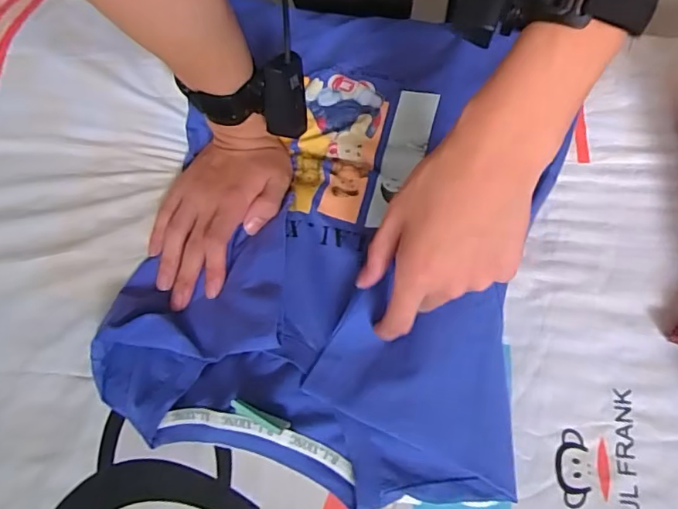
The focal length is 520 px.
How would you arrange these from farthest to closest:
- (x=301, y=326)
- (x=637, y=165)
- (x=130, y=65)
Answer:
1. (x=130, y=65)
2. (x=637, y=165)
3. (x=301, y=326)

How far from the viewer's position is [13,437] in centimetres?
41.8

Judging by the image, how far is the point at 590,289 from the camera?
437 mm

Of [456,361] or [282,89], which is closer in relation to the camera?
[456,361]

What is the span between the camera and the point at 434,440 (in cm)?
36.7

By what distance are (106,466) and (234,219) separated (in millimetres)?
217

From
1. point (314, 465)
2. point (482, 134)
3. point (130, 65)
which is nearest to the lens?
point (482, 134)

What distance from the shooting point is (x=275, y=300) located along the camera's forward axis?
0.425 metres

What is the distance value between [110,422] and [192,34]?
0.300 m

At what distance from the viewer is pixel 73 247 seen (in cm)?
47.2

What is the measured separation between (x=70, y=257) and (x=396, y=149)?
30.6 centimetres

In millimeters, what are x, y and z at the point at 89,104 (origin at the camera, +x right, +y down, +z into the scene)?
(-247, -150, 527)

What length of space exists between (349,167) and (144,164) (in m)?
0.202

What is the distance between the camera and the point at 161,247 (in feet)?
1.567

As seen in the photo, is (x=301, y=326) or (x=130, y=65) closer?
(x=301, y=326)

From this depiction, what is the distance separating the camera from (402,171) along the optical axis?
19.08 inches

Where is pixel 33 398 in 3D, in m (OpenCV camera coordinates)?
(-0.242, 0.114, 0.431)

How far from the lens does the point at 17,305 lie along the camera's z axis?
46.1cm

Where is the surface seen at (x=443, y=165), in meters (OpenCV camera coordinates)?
(0.066, -0.056, 0.325)

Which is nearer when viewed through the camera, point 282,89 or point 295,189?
point 282,89

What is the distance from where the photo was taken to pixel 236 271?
460mm

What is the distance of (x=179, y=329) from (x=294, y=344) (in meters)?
0.096

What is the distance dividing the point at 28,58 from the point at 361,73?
0.341m
